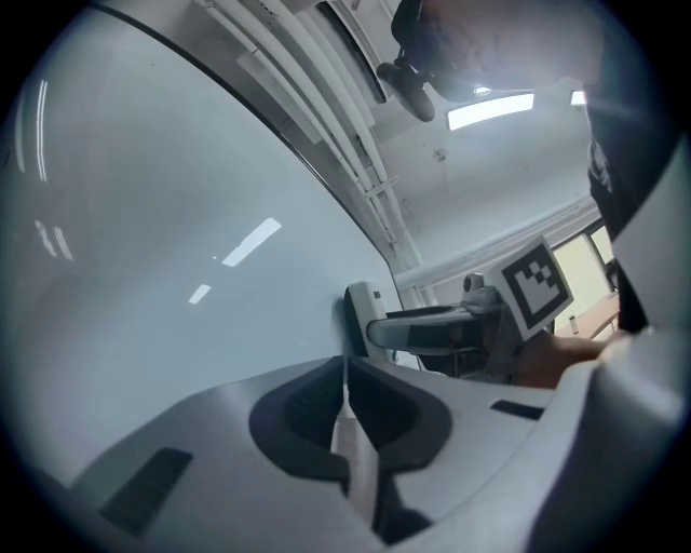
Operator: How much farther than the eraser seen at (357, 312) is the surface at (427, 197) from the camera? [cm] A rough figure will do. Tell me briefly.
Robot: Around 220 cm, I think.
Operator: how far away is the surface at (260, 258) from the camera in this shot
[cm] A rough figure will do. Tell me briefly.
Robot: About 11 cm.
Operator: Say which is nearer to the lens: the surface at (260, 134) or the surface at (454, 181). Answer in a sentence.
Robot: Pretty sure it's the surface at (260, 134).
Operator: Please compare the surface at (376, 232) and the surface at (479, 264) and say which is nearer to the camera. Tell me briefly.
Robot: The surface at (479, 264), by the look of it.
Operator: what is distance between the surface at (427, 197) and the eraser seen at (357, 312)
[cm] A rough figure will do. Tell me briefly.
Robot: Looks like 290 cm.
